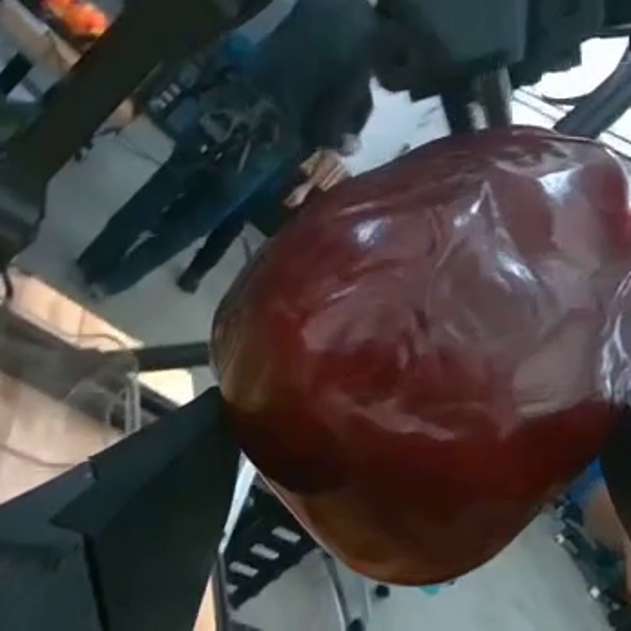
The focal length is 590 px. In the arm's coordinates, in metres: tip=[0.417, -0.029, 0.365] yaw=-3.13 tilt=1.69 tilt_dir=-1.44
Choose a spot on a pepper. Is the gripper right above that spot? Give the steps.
Pepper: at (449, 347)
Spot straight below the gripper: below the image
Gap right in the image ≈ -0.012 m
Gap up in the image ≈ -0.024 m, ignoring height (the point only appears above the landing spot because of the viewpoint)
Image right, in the arm's axes = (cos(yaw), sin(yaw)) = (cos(-3.13), sin(-3.13)) = (-1.000, -0.012)
Image up, in the arm's axes = (-sin(yaw), cos(yaw)) = (0.012, -1.000)
Move = gap right · image right + gap up · image up = -0.012 · (-1.000, -0.012) + (-0.024) · (0.012, -1.000) = (0.012, 0.024) m
Goal = tip + move = (0.417, -0.029) + (0.012, 0.024) = (0.429, -0.005) m
Length of the move = √(0.012² + 0.024²) = 0.027 m
Lined up (within 0.02 m)? 0.027 ≥ 0.02, so no
